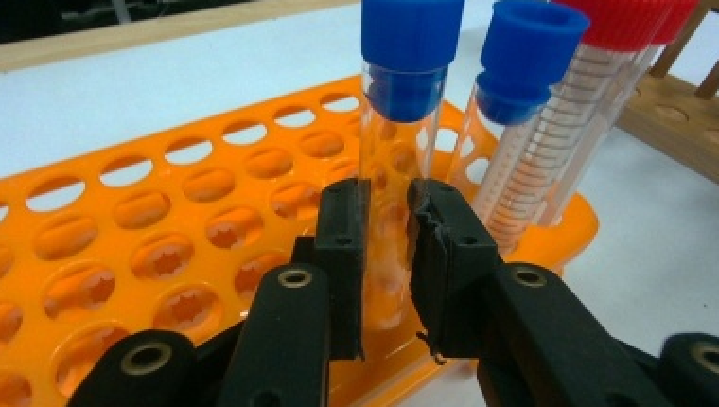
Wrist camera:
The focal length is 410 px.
### how much behind pixel <593, 137> is pixel <116, 48>
0.226 metres

### From the camera, how far is the rack at pixel <89, 220>?
0.127 metres

### Is the distance from the camera to pixel <52, 383> smaller than the distance from the camera to pixel <70, 245>? Write 1 for yes and 0 for no.
1

### How far does pixel <137, 228> lie from the point of view of this shot?
0.129 metres

### Find the distance between pixel <625, 184> and the camera.
0.228 metres

